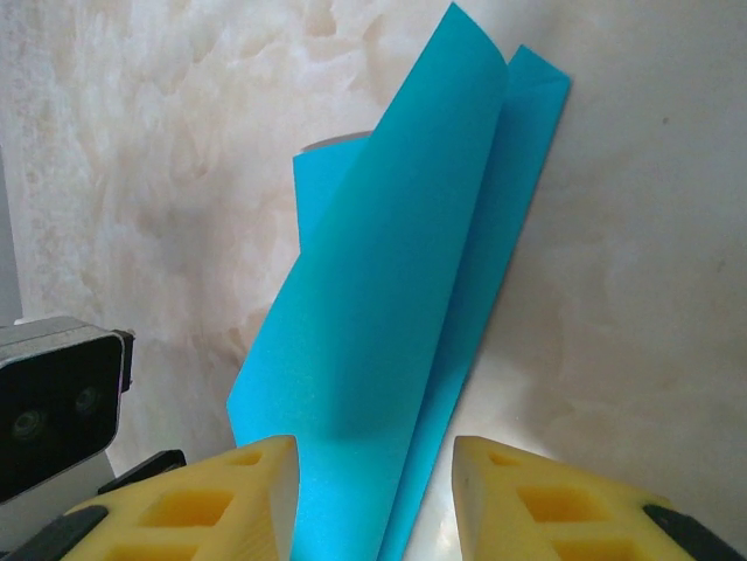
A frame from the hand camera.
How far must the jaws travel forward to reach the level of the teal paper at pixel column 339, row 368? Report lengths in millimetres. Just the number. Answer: 16
